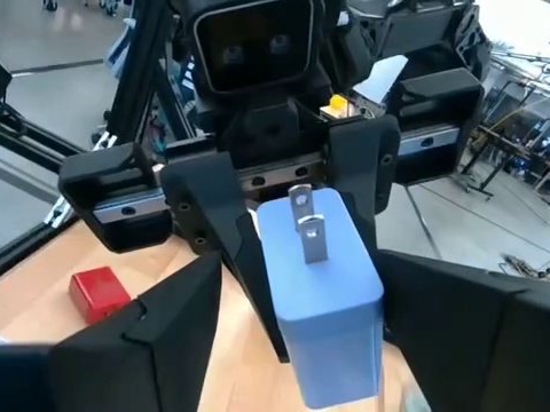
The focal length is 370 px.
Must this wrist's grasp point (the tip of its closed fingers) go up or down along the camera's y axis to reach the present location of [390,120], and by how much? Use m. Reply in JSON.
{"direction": "up", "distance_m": 0.053}

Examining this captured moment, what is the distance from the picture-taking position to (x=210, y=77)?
0.481ft

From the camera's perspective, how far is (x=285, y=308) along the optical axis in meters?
0.094

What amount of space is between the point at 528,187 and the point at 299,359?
6.074m

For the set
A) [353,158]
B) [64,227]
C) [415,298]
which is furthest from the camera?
[64,227]

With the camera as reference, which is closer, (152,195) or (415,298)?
(415,298)

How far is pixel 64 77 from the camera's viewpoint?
2.986 m

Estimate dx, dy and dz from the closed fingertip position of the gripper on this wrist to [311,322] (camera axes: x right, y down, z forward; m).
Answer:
(0.001, 0.011, -0.017)

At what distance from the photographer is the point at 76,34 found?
390.1 centimetres

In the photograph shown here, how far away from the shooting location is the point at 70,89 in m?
2.823

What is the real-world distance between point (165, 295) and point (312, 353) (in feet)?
0.149

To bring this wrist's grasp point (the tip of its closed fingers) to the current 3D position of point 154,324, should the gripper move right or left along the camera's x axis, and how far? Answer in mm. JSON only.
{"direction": "left", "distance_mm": 29}

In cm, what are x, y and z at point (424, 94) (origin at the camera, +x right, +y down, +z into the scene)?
(6.3, -4.7, 15.8)

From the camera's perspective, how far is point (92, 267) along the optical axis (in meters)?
0.466

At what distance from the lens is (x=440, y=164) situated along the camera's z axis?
0.636 ft

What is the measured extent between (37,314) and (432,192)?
5.004 metres

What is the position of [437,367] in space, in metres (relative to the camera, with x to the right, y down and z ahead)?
(0.033, 0.033, 0.077)

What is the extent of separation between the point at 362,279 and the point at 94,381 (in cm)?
6.9

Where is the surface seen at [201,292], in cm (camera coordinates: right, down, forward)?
(-1.7, 1.9, 8.3)

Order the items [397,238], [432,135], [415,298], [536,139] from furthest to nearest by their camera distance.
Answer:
[536,139], [397,238], [432,135], [415,298]

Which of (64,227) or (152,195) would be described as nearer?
(152,195)

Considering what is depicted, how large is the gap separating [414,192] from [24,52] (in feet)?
13.845

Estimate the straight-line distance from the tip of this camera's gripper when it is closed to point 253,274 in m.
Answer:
0.033

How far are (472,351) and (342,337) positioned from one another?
0.037 meters

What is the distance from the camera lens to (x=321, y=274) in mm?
99

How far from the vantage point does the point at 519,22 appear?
469.8cm
